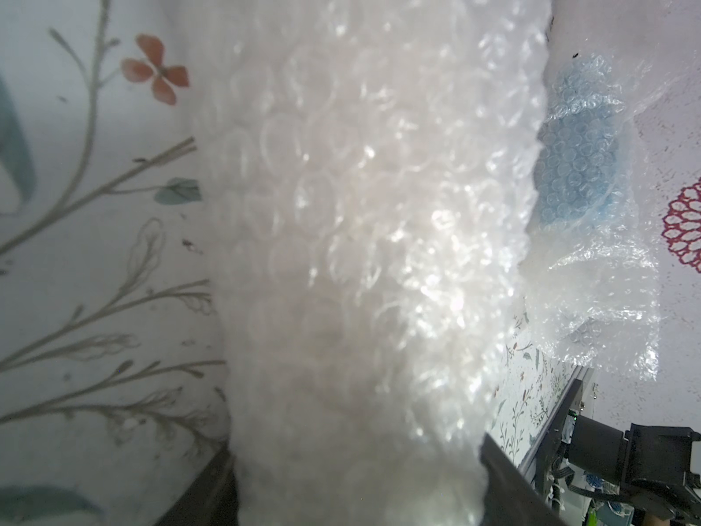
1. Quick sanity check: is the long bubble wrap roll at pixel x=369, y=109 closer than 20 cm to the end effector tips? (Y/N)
Y
